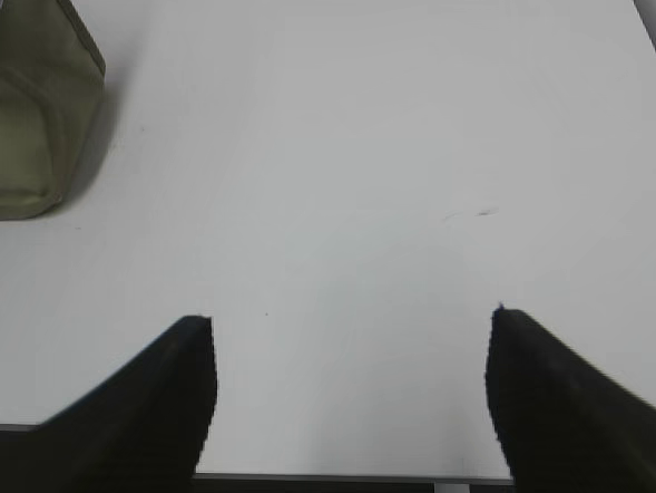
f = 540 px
* **sideways offset of the bag near (45,107) from fingertips (inches):** left by 7.7
* **the bag near (45,107) forward offset from fingertips along the gripper's axis (inches):** 10.6
* **gripper line to the bag near (45,107), vertical (wrist cam) (inches):** up by 0.2
